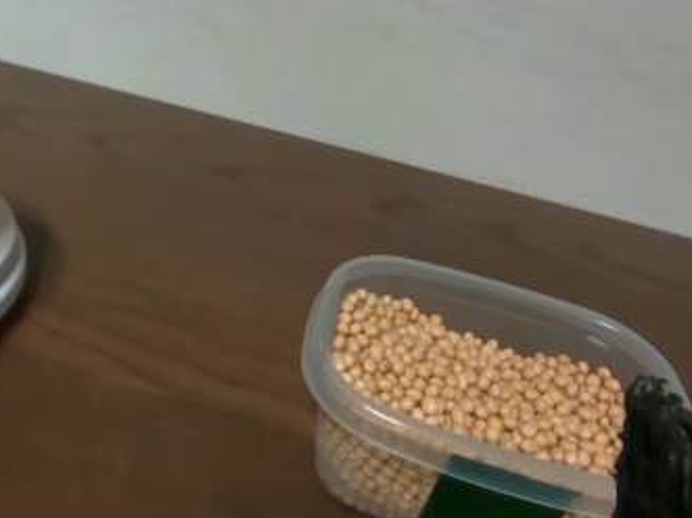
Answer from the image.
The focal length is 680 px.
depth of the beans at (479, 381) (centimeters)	31
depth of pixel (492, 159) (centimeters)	62
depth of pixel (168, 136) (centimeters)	55
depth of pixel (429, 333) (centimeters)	32
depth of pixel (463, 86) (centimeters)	58
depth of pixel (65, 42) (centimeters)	59
